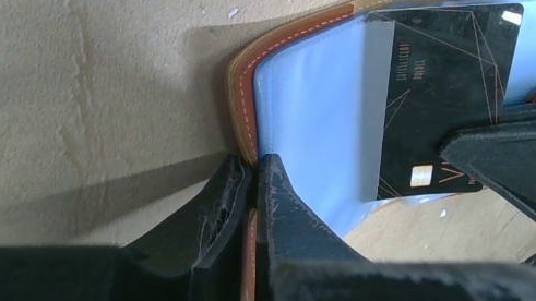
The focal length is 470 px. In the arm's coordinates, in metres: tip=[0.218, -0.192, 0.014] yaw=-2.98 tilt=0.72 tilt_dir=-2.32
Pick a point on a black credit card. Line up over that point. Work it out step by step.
Black credit card: at (454, 43)
Going straight down, the gripper lands at: (241, 153)
Offset right in the picture ≈ 0.074 m
Offset up in the picture ≈ 0.031 m
Picture right, in the arm's axes = (cos(yaw), sin(yaw)) = (cos(-2.98), sin(-2.98)) = (-0.987, -0.161)
Picture up, in the arm's axes = (-sin(yaw), cos(yaw)) = (0.161, -0.987)
Move = offset right × picture right + offset up × picture up = 0.074 × (-0.987, -0.161) + 0.031 × (0.161, -0.987) = (-0.068, -0.043) m
Goal = tip + move = (0.218, -0.192) + (-0.068, -0.043) = (0.150, -0.235) m
Length of the move = √((-0.068)² + (-0.043)²) = 0.080 m
Already lined up (within 0.02 m)? 0.080 ≥ 0.02, so no
